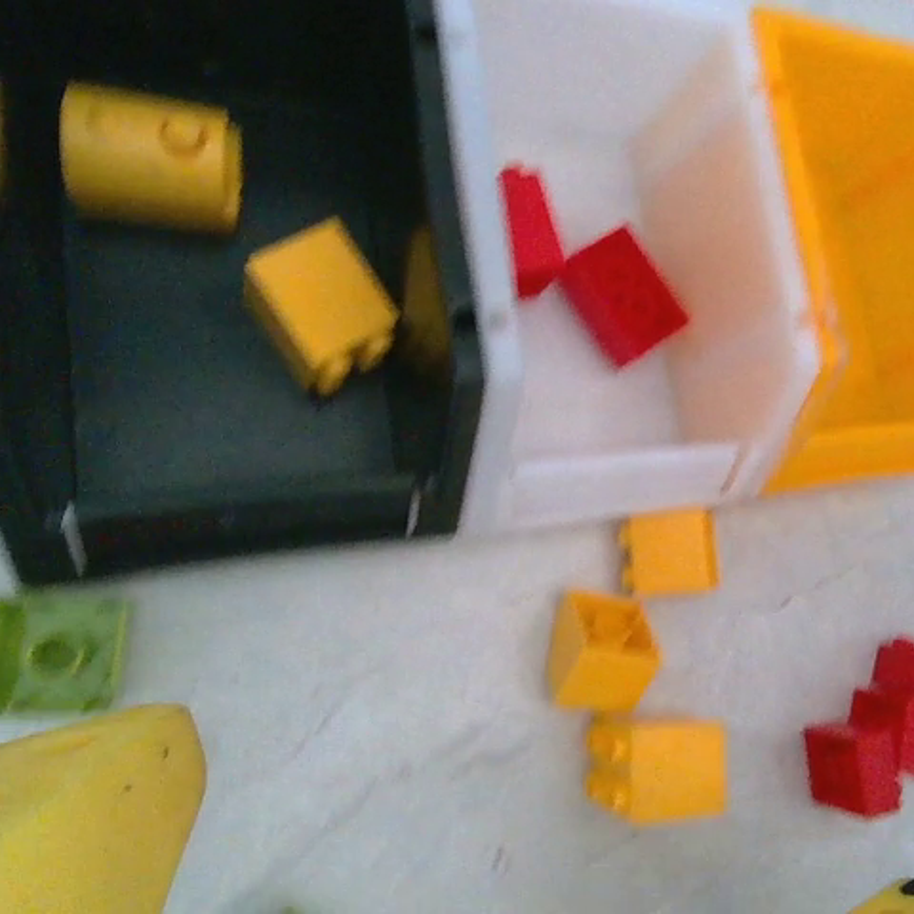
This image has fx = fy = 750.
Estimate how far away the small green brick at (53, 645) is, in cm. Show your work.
Actual size ≈ 3.1 cm
Edge pixels: (47, 710), (58, 594)
Size in the image = √((58 - 47)² + (710 - 594)²) = 117 px
Distance = focal length × actual size / size in the image = 750 × 3.1 / 117 = 19.9 cm
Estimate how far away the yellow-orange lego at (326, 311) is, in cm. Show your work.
Actual size ≈ 5.0 cm
Edge pixels: (281, 241), (365, 371)
Size in the image = √((365 - 281)² + (371 - 241)²) = 155 px
Distance = focal length × actual size / size in the image = 750 × 5.0 / 155 = 24.2 cm
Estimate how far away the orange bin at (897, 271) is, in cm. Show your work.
Actual size ≈ 17.9 cm
Edge pixels: (891, 40), (904, 471)
Size in the image = √((904 - 891)² + (471 - 40)²) = 431 px
Distance = focal length × actual size / size in the image = 750 × 17.9 / 431 = 31.1 cm
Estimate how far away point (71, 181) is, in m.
0.222
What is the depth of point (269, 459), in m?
0.252
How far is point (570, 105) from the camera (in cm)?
30.5
